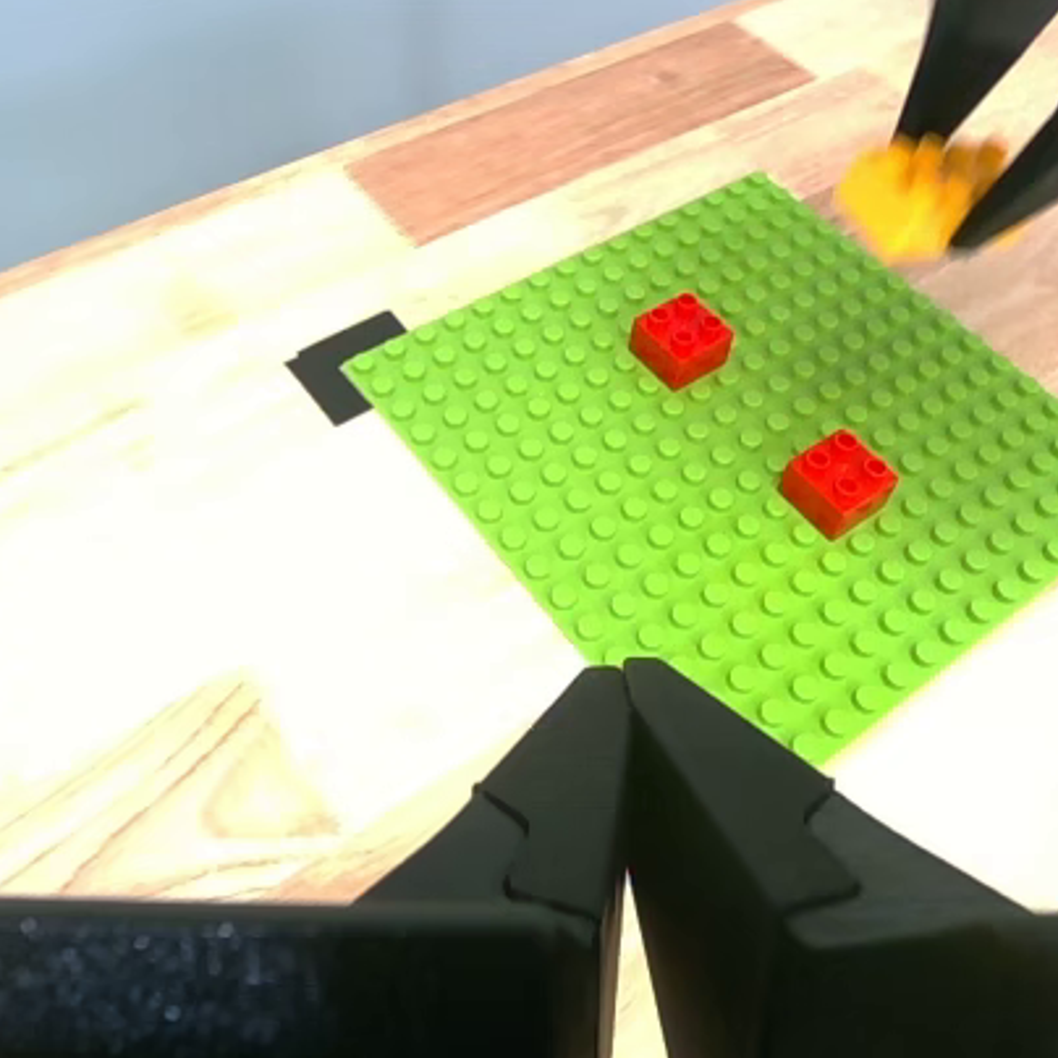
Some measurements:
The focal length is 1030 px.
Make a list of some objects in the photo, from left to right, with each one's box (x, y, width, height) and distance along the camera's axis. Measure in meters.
red toy brick: [631, 293, 102, 97]; 0.447 m
red toy brick: [783, 429, 115, 110]; 0.400 m

